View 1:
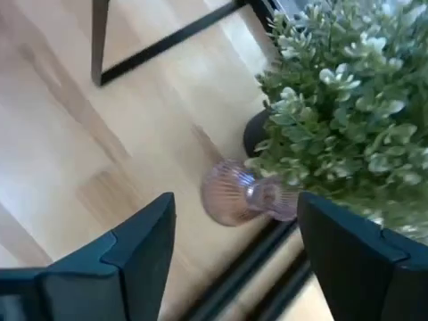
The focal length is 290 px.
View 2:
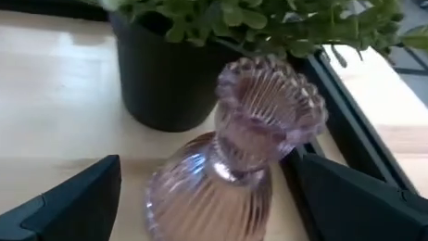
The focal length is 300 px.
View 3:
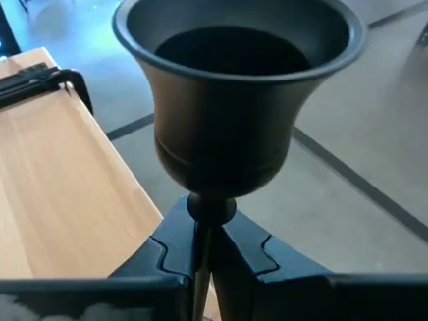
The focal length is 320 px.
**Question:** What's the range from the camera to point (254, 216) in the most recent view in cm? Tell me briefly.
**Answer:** Estimated at 144.1 cm.

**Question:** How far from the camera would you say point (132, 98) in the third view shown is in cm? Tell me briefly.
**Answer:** It's about 198.0 cm away.

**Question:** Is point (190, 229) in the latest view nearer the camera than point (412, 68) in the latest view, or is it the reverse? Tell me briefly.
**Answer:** I'd say point (190, 229) in the latest view.

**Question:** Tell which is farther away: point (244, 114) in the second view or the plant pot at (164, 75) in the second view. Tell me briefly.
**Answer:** I'd go with the plant pot at (164, 75) in the second view.

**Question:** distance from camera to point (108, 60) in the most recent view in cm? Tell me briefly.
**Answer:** 225.1 cm from the camera.

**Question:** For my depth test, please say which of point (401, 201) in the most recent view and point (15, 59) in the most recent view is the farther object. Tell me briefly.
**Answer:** Point (401, 201) in the most recent view.

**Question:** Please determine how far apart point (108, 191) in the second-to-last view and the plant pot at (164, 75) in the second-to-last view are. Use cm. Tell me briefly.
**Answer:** That's roughly 8.6 cm.

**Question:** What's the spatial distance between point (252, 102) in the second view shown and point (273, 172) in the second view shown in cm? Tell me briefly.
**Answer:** About 8.6 cm, straight-line.

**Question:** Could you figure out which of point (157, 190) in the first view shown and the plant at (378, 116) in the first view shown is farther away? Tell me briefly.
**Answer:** I think point (157, 190) in the first view shown.

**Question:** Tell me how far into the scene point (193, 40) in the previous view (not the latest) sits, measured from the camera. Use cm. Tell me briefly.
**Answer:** It's 13.5 cm away.

